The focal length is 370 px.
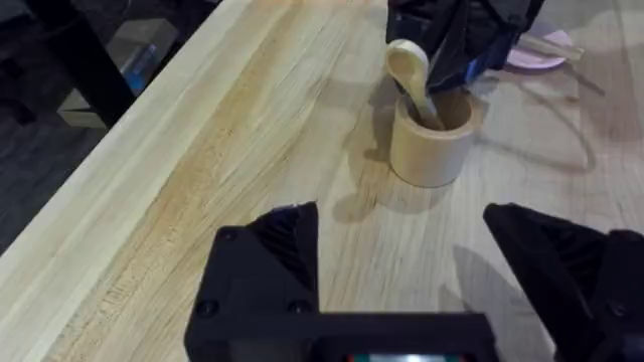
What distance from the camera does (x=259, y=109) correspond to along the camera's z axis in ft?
1.151

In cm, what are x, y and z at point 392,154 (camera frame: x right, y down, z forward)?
(5.8, -2.4, 29.0)

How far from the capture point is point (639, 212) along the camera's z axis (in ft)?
0.857

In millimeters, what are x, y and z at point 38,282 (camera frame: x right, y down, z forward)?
(-203, 70, 265)

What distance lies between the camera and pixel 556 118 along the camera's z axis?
317 millimetres

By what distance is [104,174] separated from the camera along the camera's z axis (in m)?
0.318

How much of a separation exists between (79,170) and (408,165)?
0.925ft

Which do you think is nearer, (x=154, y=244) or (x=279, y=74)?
(x=154, y=244)

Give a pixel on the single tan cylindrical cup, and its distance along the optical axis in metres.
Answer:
[433, 140], 0.243 metres

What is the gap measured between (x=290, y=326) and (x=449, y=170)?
0.206 m

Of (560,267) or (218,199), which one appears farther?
(218,199)

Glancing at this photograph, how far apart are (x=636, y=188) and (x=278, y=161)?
0.275 m

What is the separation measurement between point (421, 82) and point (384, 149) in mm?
92

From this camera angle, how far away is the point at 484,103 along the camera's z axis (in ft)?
1.094

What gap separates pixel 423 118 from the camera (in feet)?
0.854

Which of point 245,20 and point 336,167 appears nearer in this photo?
point 336,167

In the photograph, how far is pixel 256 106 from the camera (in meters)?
0.353

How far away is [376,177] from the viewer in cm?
29.6
